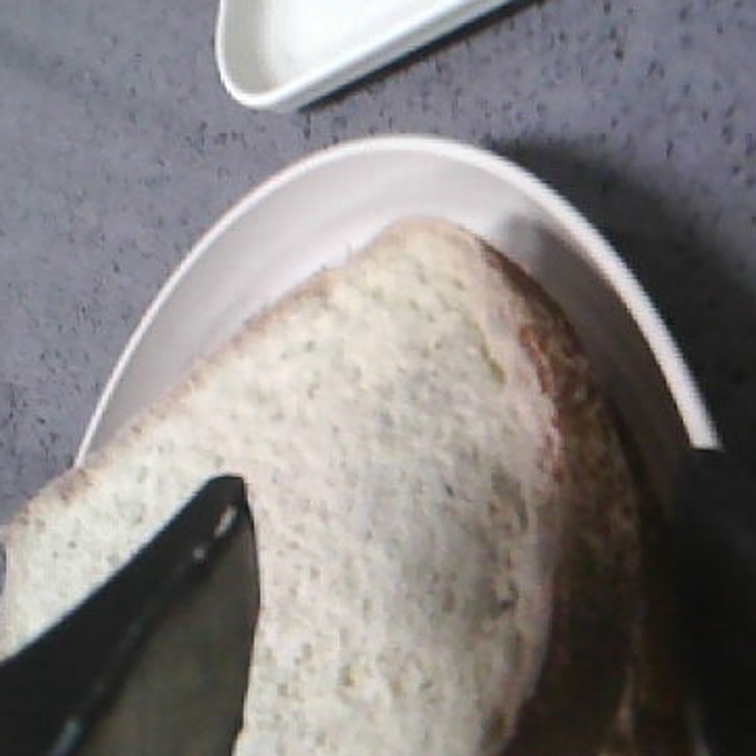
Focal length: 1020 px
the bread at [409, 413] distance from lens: 15.6 centimetres
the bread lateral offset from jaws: left by 1.0 centimetres
